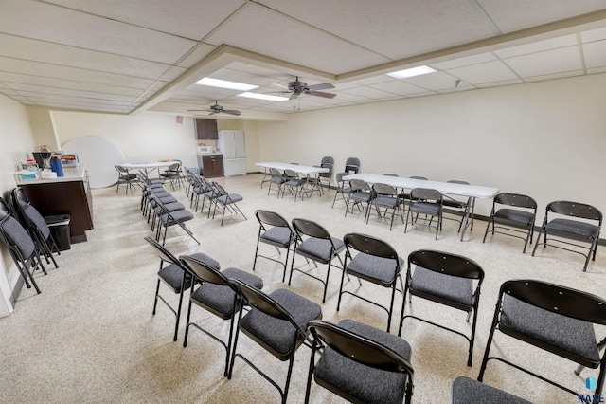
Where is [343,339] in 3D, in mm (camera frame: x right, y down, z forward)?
(174, 595, 1053)

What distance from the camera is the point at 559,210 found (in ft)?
10.4

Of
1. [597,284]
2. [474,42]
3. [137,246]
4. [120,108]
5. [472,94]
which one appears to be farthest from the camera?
[120,108]

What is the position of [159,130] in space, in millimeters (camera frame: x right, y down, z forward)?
(-5158, -2570, 8758)

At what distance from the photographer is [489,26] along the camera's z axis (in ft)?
6.10

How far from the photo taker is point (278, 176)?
671 centimetres

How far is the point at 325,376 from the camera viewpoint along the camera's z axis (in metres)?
1.19

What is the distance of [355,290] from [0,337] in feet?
10.1

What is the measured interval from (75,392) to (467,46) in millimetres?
3977

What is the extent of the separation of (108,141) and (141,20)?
25.8 feet

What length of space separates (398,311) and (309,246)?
1.02 metres

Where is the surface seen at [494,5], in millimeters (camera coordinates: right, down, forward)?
(1250, -1281, 1588)

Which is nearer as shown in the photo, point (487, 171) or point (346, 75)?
point (346, 75)

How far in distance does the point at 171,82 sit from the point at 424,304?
4.17 m

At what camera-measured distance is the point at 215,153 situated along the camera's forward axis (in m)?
9.71

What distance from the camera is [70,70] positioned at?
2.71 metres

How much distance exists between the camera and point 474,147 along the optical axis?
15.7 feet

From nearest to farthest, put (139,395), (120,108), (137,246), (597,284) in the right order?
(139,395) → (597,284) → (137,246) → (120,108)

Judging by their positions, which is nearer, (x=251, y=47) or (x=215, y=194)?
(x=251, y=47)

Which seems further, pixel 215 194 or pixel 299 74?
pixel 215 194

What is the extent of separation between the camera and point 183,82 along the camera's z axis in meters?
3.17

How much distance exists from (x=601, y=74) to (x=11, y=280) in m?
7.67

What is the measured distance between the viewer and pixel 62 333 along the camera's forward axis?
2023mm
